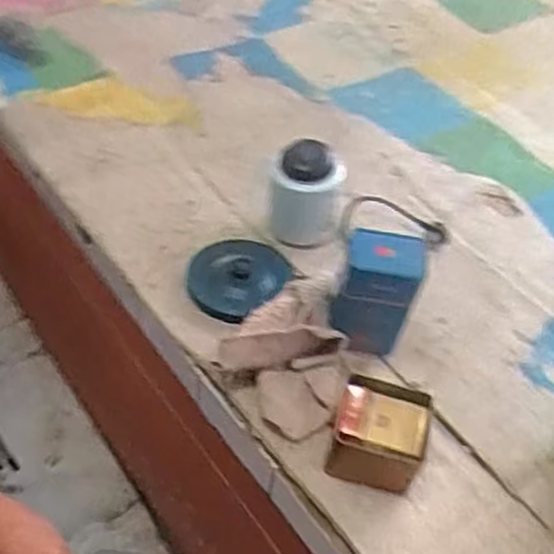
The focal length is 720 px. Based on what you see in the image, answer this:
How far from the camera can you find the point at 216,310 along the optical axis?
0.865m

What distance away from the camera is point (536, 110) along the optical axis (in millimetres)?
1310

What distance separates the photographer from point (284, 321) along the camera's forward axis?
80.3cm

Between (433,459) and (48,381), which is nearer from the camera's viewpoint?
(433,459)

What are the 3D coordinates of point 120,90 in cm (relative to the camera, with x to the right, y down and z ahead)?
(-24.1, -28.0, 114.8)

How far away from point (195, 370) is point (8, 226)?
1144 mm

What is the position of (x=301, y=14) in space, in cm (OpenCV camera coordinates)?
(4.4, -47.0, 139.3)

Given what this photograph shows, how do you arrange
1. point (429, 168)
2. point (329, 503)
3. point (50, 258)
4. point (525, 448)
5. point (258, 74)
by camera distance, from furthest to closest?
point (50, 258)
point (258, 74)
point (429, 168)
point (525, 448)
point (329, 503)

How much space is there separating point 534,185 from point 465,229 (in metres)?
0.171

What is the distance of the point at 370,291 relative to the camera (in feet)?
2.606

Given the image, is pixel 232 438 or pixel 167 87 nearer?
pixel 232 438

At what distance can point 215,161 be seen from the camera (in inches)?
42.38

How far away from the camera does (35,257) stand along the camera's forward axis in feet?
5.862

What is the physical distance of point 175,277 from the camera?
91.3 centimetres

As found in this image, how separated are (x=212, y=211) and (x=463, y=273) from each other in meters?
0.354

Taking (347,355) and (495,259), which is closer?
(347,355)

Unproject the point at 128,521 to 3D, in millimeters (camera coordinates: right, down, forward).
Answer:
(-286, 470, 1327)

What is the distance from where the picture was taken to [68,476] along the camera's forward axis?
4.502ft

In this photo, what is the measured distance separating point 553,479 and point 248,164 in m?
0.587

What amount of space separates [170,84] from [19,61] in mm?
238

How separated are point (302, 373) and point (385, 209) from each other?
0.315 metres

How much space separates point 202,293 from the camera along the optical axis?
880mm

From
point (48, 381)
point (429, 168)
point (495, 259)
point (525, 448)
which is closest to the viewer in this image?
point (525, 448)
